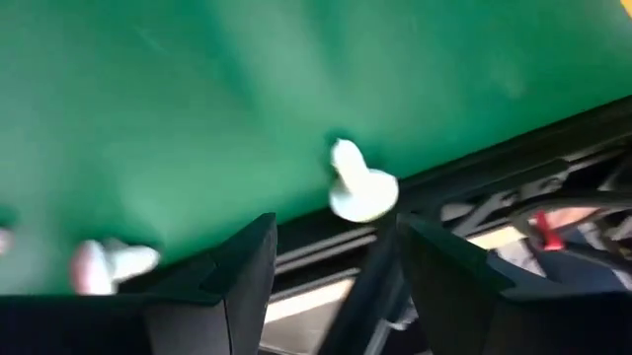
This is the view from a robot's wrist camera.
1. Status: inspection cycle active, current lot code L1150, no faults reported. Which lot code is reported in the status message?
L1150
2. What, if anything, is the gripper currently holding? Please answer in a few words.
Nothing; the gripper is empty.
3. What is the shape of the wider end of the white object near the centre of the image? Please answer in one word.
Round
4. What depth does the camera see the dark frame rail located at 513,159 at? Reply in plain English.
It's roughly 154 mm from the lens.
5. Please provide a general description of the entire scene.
A smooth green surface fills most of the view, bordered by a black frame. Several pale objects, including a white mushroom-like one near the centre, lie on the surface, and two dark gripper fingers extend from the bottom of the image. Cables and other equipment are visible beyond the frame at the lower right.
